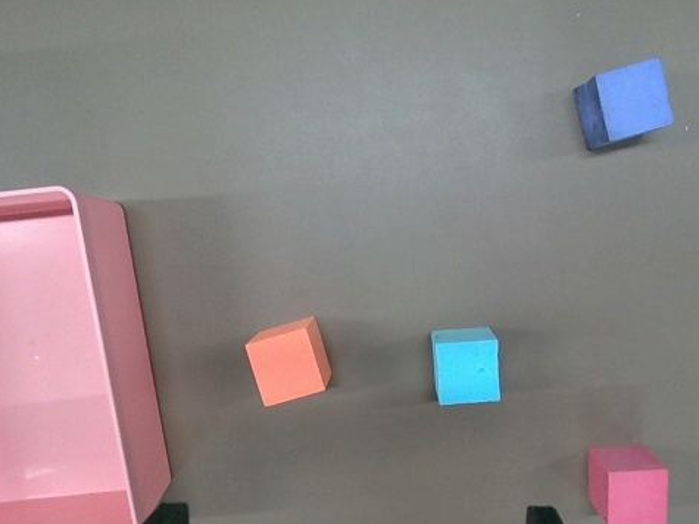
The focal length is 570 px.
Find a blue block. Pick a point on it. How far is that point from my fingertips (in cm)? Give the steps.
Where the fingertips would meet: pixel (360, 519), depth ≈ 16.4 cm
Blue block: pixel (621, 105), depth ≈ 49.2 cm
Ahead = object depth − fingertip depth = 49.2 − 16.4 = 32.8 cm
Right of the fingertips ≈ 20.6 cm
Down from the fingertips ≈ -23.4 cm
Distance = √(ahead² + right² + down²) = √(32.8² + 20.6² + (-23.4)²) = 45.3 cm
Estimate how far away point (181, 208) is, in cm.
56.3
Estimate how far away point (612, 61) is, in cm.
54.2
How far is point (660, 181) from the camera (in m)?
0.560
